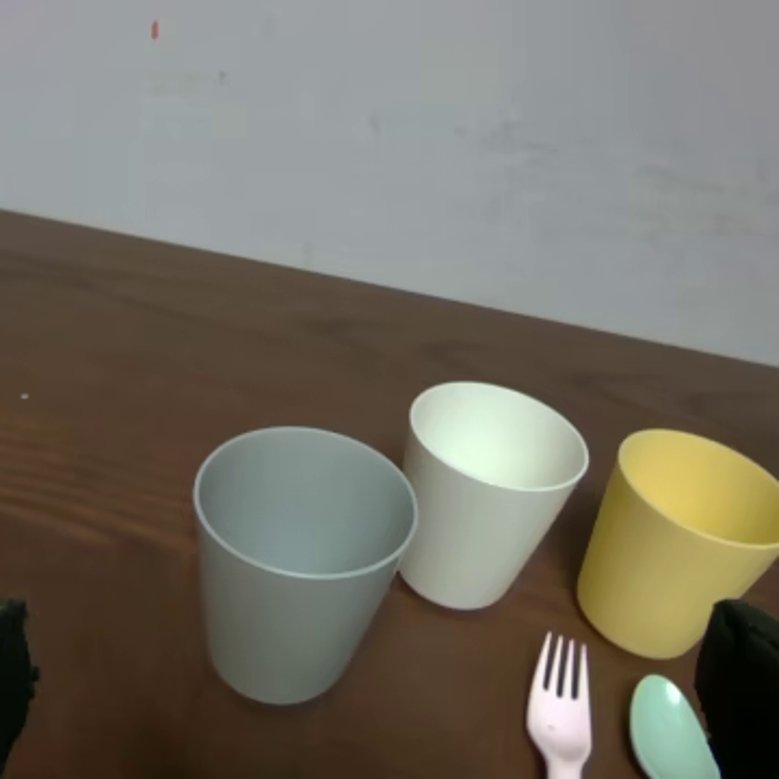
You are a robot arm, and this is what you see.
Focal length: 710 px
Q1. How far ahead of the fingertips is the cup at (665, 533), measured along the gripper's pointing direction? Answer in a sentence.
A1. Along the gripper's pointing direction, the cup at (665, 533) lies ahead of the fingertips by 15.4cm.

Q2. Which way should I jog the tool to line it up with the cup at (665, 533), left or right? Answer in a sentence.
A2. For alignment with the cup at (665, 533), the direction of travel is right.

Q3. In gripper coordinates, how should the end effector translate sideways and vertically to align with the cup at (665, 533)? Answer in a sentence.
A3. In the gripper frame, pointing the fingers straight at the cup at (665, 533) calls for a shift of 12.3cm to the right and 10.1cm down.

